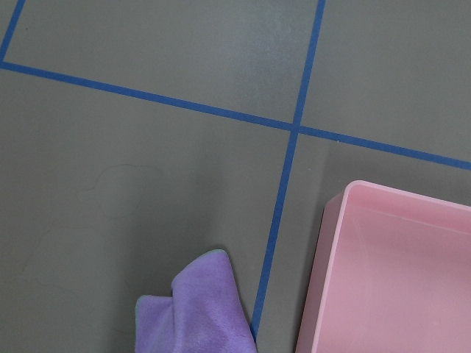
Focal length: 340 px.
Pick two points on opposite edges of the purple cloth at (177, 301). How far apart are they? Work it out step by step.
Physical span ≈ 11.6 cm
Edges: (137, 301), (239, 301)
Apparent span = 239 − 137 = 102 px
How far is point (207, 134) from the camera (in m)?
0.433
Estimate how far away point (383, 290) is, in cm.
40.2
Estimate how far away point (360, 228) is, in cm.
41.3
